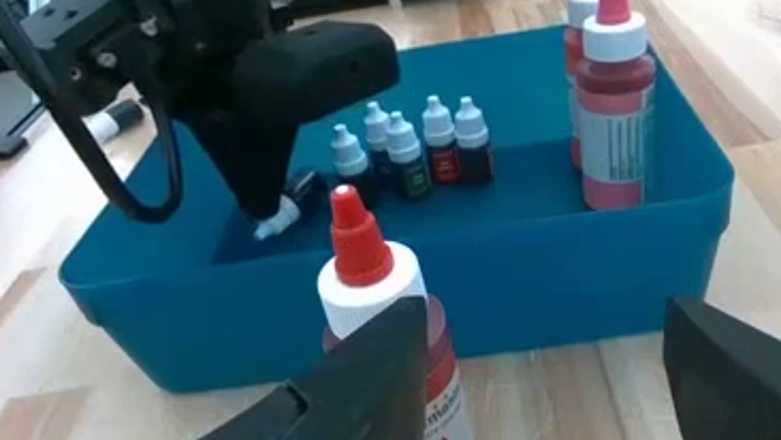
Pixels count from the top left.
**Question:** Filling the blank in 'the red bottle at pixel 617,67 is to the ___ of the red-capped bottle at pixel 372,274', which word makes it false, left or right?
a: left b: right
**Answer:** a

**Question:** If depth keying removed only the more distant of the red bottle at pixel 617,67 and the red-capped bottle at pixel 372,274, would the red-capped bottle at pixel 372,274 stay in the picture?
a: yes b: no
**Answer:** a

**Question:** Imagine a barrier running down the right edge of the frame. Which would be nearer to it sideways, the red bottle at pixel 617,67 or the red-capped bottle at pixel 372,274?
a: the red bottle b: the red-capped bottle
**Answer:** a

